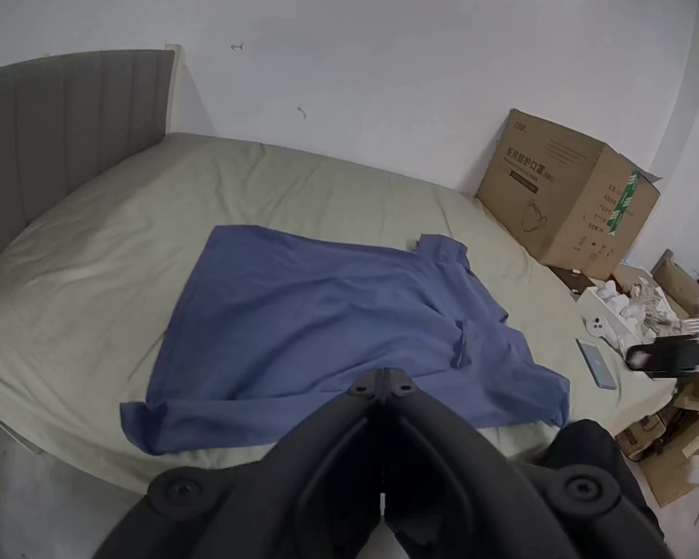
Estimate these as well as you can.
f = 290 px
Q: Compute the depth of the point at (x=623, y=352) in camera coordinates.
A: 55.6 cm
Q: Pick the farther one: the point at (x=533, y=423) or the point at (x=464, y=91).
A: The point at (x=464, y=91)
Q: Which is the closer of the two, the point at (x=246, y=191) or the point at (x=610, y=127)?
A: The point at (x=246, y=191)
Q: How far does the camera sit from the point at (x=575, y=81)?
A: 93.9 cm
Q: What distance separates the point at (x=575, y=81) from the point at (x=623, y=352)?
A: 134.4 cm
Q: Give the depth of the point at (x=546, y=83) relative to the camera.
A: 97.1 cm
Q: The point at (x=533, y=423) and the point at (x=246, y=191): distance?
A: 81.2 cm
